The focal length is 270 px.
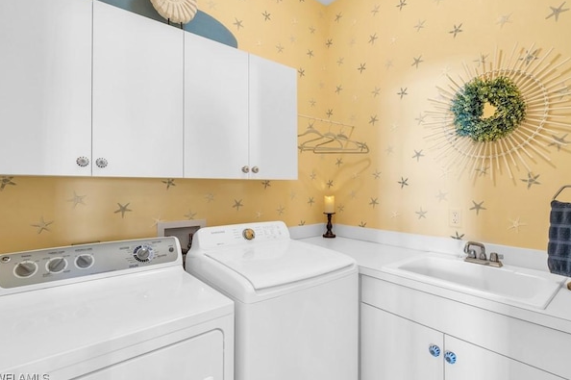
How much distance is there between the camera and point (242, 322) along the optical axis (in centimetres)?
103

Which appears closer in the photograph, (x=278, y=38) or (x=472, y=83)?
(x=472, y=83)

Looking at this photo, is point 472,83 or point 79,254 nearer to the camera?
point 79,254

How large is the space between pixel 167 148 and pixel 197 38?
0.58m

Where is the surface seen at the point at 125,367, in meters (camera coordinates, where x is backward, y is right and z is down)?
(-0.79, -0.45, 0.50)

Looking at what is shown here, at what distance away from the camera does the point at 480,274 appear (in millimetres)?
1453

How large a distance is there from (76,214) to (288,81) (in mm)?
1361

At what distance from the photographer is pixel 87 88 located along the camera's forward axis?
42.7 inches

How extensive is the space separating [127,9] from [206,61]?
43 centimetres

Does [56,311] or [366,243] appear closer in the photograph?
[56,311]

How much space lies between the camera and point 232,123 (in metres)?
1.48

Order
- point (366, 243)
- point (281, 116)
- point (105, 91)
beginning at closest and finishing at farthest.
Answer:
1. point (105, 91)
2. point (281, 116)
3. point (366, 243)

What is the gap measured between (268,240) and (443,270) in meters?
1.05

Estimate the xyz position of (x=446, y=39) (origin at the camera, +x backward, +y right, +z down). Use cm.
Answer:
(-170, 102, -95)

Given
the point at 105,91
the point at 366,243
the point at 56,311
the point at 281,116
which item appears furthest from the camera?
the point at 366,243

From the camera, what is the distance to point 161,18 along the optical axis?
1389 mm

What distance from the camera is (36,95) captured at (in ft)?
3.27

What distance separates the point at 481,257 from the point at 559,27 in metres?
1.21

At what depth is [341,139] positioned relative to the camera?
2.31 metres

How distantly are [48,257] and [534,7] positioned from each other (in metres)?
2.56

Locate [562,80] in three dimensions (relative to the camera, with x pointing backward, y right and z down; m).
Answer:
(-1.30, 1.35, -0.53)

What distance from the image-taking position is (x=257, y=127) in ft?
5.19

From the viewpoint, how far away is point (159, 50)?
1.24m
